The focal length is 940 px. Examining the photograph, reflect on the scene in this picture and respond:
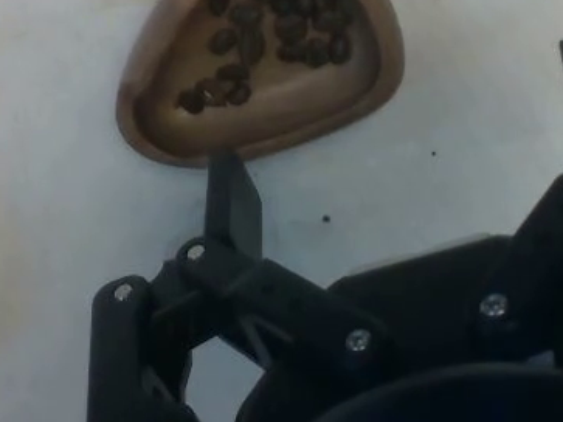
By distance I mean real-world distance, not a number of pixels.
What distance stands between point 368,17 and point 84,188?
0.12m

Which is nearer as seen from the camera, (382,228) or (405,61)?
(405,61)

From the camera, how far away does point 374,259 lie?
35.5 centimetres

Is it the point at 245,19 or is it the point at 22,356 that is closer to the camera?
the point at 245,19

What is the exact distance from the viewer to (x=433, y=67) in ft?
1.06

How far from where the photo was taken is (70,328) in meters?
0.36

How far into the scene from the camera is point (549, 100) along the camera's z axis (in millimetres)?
329

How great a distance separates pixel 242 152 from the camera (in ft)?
1.06

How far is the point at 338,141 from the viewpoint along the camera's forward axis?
1.093 ft

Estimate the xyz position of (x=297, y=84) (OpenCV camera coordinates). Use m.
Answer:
(0.005, -0.042, 0.317)

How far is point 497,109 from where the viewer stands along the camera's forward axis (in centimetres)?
33.0

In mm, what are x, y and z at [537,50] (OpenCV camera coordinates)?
(86, -54, 321)

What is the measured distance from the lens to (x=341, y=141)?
1.093ft

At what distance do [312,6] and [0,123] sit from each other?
4.44 inches

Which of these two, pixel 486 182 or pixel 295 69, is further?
pixel 486 182

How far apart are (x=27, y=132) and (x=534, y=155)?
0.584ft

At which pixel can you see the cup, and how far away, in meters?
(262,31), 0.310 meters

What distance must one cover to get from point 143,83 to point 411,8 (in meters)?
0.09
